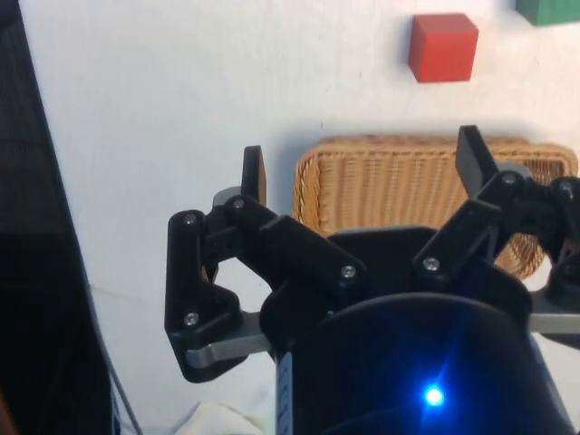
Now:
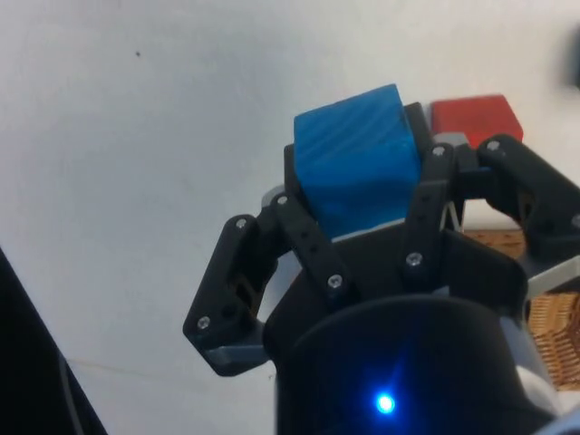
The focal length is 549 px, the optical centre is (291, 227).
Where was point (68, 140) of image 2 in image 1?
[131, 29]
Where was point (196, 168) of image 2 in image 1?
[229, 63]
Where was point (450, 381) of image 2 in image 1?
on the gripper
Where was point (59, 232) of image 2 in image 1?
[106, 118]
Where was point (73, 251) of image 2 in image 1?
[114, 138]
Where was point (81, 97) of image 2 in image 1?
out of view
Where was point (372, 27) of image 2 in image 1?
out of view
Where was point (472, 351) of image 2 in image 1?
on the gripper
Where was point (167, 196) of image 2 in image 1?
[201, 88]
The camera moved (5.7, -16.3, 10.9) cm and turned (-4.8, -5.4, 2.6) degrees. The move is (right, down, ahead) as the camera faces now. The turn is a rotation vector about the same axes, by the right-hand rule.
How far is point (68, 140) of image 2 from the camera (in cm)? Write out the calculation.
In image 1: (131, 29)
Lens distortion: small
Corrected for the turn = (131, 29) rotated by (4.8, 5.4, -2.6) degrees = (172, -13)
Parallax in y = -13 − 140 = -153 px
Pixels from centre = -13 − 227 = -240 px
Depth = (focal length × move down − pixels from centre × move ahead) / parallax = (549 × (-16.3) − (-240) × 10.9) / (-153) = (-8948.7 − (-2616)) / (-153) = -6332.7 / (-153) = 41.4 cm
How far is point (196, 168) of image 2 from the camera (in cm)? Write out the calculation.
In image 1: (229, 63)
Lens distortion: small
Corrected for the turn = (229, 63) rotated by (4.8, 5.4, -2.6) degrees = (271, 15)
Parallax in y = 15 − 168 = -153 px
Pixels from centre = 15 − 227 = -212 px
Depth = (focal length × move down − pixels from centre × move ahead) / parallax = (549 × (-16.3) − (-212) × 10.9) / (-153) = (-8948.7 − (-2310.8)) / (-153) = -6637.9 / (-153) = 43.4 cm
